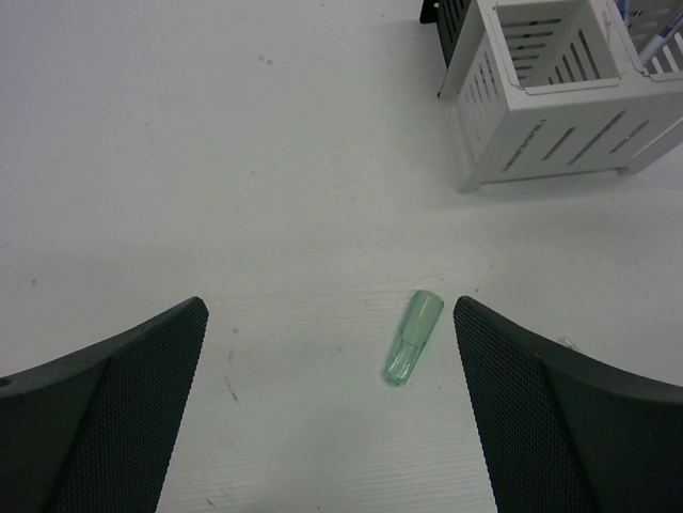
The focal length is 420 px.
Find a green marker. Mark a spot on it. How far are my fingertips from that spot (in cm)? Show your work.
Where the fingertips would meet: at (325, 328), depth ≈ 14.8 cm
Green marker: at (411, 339), depth ≈ 35.3 cm
Ahead = object depth - fingertip depth = 35.3 - 14.8 = 20.5 cm
Right of the fingertips ≈ 6.2 cm
Down from the fingertips ≈ 4.3 cm
Total distance = sqrt(ahead^2 + right^2 + down^2) = sqrt(20.5^2 + 6.2^2 + 4.3^2) = 21.8 cm
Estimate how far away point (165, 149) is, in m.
0.415
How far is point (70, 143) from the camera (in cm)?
41.5
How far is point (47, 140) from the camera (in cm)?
41.5
